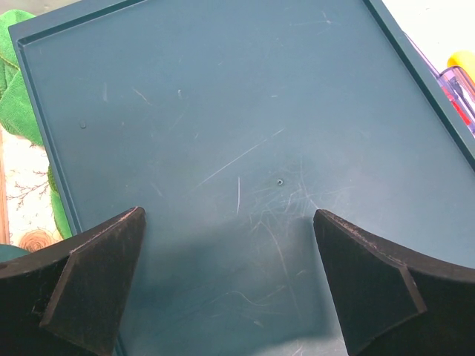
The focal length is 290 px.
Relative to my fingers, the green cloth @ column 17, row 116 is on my left.
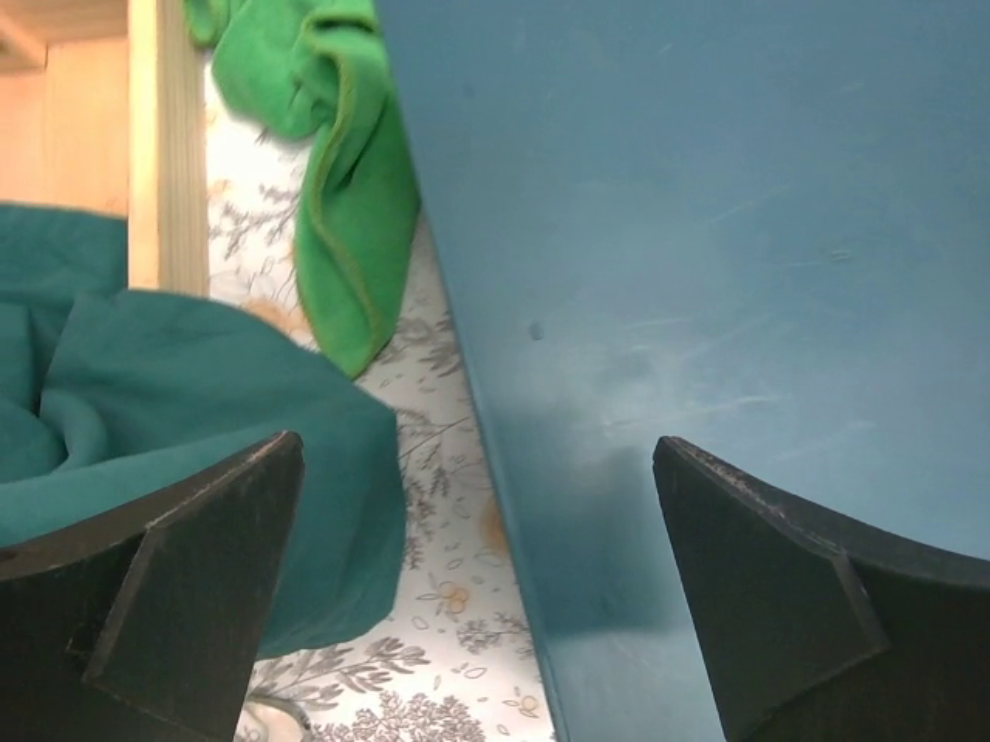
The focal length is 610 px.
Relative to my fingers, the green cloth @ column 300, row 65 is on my left.
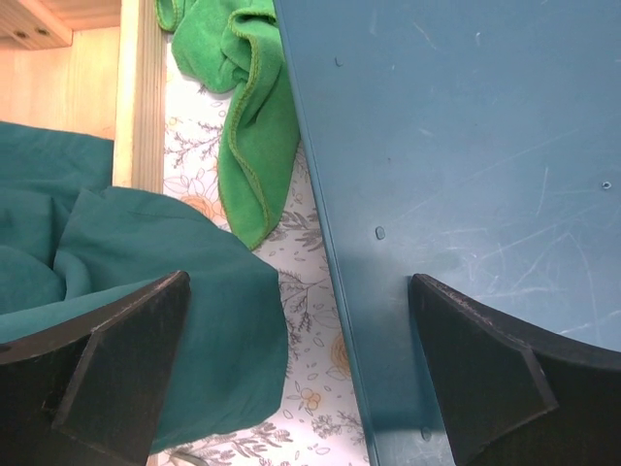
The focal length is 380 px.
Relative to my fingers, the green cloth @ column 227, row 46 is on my left.
